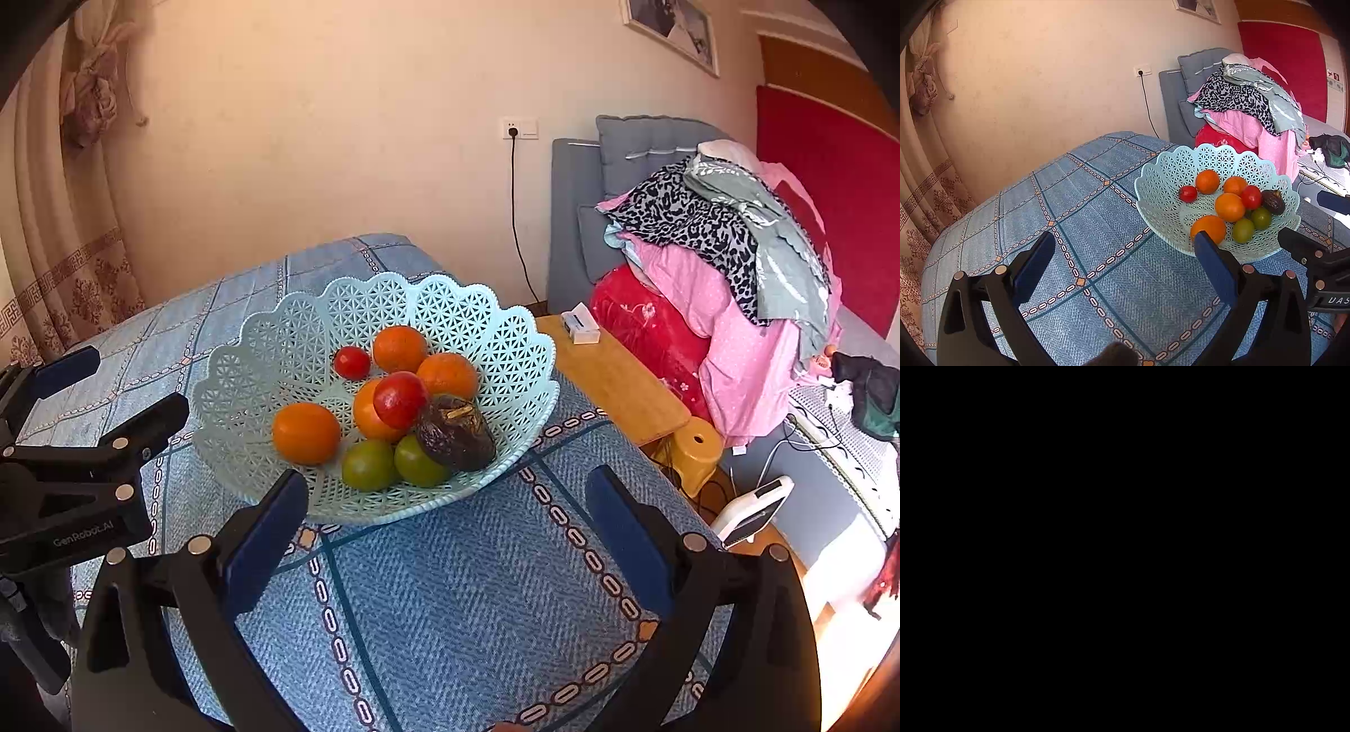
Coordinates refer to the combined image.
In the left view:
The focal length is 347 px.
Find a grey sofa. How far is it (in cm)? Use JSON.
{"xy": [586, 197], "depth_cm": 125.5}
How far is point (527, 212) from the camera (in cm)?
135.4
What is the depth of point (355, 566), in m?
0.14
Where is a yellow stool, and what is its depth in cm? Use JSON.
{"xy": [695, 451], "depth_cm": 80.8}
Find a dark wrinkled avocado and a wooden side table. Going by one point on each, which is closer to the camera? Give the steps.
Dark wrinkled avocado: pixel (457, 432), depth ≈ 14.6 cm
Wooden side table: pixel (613, 377), depth ≈ 90.9 cm
Compare the depths: 14.6 < 90.9
Closer: dark wrinkled avocado
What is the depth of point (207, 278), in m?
1.00
